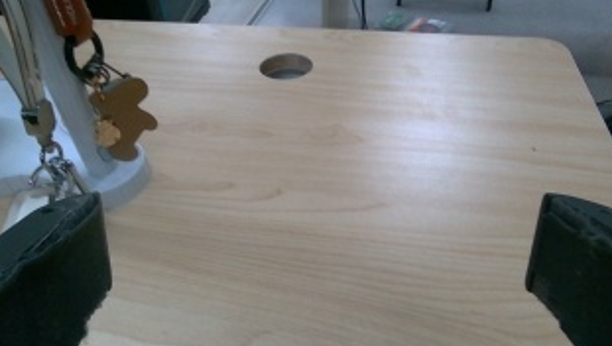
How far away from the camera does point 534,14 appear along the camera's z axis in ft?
6.46

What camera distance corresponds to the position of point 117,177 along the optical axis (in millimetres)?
269

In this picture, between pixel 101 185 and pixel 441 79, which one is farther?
pixel 441 79

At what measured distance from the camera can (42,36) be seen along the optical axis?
21.2 cm

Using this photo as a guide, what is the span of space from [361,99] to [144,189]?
184 millimetres

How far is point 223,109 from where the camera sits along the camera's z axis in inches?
13.75

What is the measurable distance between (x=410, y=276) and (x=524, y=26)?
78.64 inches

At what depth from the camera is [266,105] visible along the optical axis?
1.155 ft

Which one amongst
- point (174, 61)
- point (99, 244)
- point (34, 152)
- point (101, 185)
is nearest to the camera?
point (99, 244)

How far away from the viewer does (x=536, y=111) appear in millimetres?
333

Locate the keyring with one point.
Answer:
(95,95)

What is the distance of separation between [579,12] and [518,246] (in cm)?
217.2

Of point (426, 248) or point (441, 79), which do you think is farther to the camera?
point (441, 79)

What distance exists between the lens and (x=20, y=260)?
6.1 centimetres

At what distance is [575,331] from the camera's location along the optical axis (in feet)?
0.26

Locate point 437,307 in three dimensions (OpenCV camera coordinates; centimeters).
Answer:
(6.4, 6.6, 21.2)

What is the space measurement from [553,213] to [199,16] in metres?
2.17

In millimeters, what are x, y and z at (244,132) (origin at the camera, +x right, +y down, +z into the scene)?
(-47, -31, 325)
